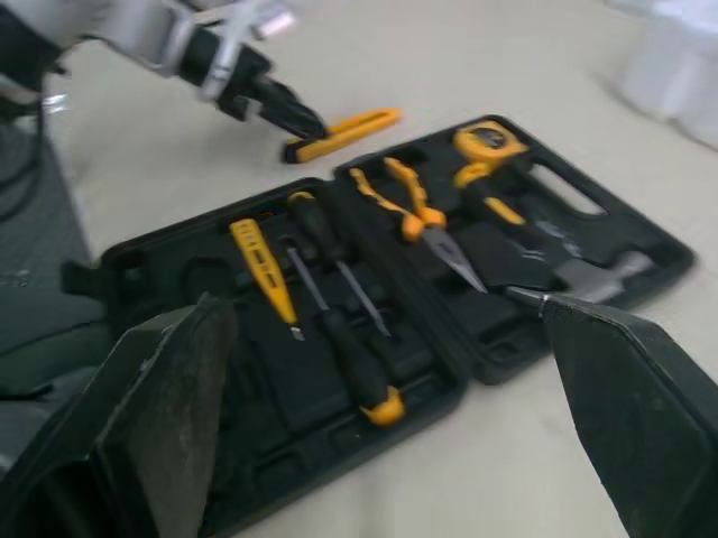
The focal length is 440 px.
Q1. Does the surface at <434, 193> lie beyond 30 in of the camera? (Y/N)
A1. N

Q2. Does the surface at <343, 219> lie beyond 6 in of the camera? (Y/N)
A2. Y

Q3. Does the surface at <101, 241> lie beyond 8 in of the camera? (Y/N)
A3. Y

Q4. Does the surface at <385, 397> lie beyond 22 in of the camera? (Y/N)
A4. N

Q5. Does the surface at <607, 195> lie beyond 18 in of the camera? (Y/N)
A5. N

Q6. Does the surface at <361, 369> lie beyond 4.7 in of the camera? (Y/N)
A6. Y

